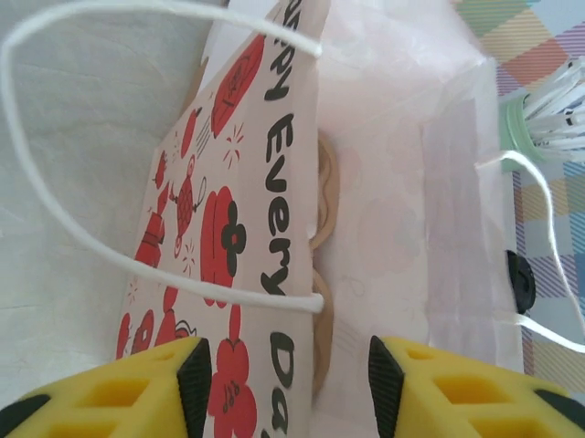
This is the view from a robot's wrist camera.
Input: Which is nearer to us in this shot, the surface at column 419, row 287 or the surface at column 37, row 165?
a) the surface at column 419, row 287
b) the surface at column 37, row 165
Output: a) the surface at column 419, row 287
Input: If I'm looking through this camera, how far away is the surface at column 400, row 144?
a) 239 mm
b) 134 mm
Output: a) 239 mm
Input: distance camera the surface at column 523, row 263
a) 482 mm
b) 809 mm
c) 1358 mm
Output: a) 482 mm
